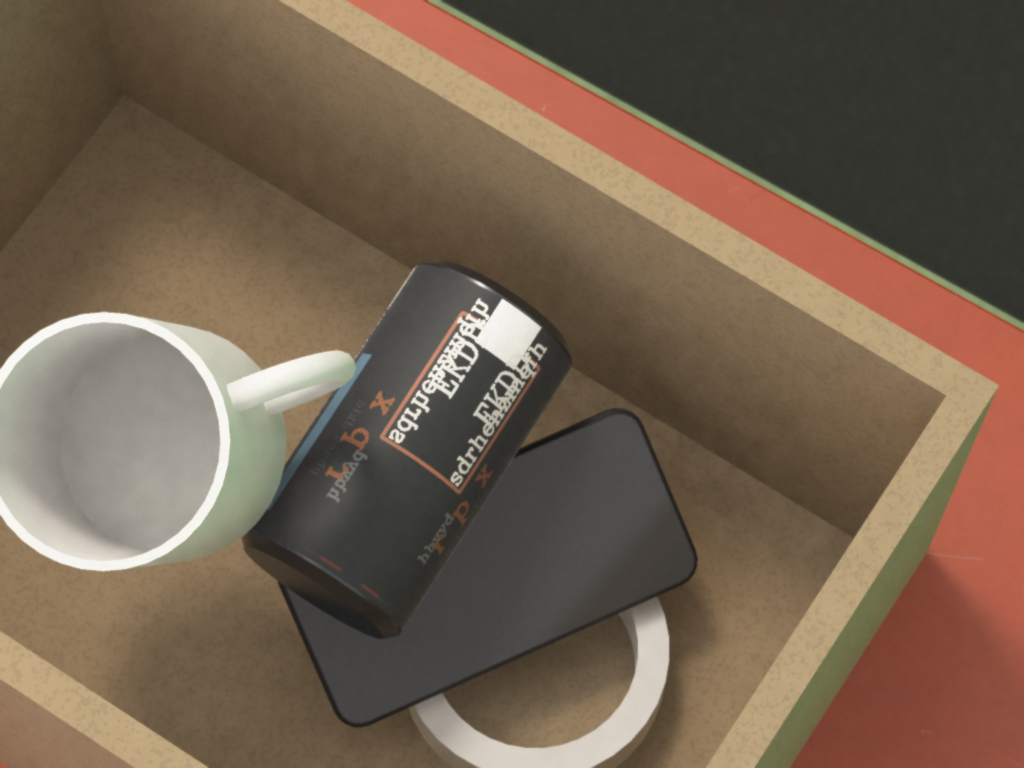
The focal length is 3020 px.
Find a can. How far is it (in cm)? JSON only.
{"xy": [409, 447], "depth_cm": 103.0}
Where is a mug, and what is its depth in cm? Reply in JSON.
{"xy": [144, 439], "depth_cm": 103.9}
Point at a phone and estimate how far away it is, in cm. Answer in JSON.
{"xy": [519, 571], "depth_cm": 109.4}
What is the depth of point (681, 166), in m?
1.209
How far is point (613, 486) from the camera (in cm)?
109.7
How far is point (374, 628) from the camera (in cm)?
104.1
